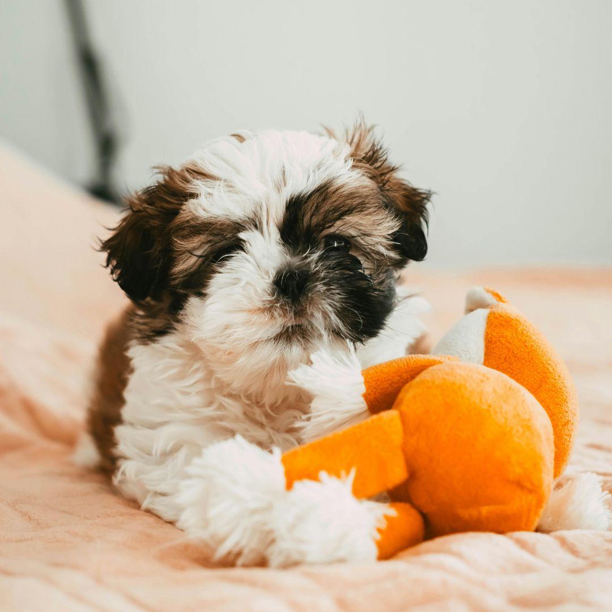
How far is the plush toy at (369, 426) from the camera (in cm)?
43.3
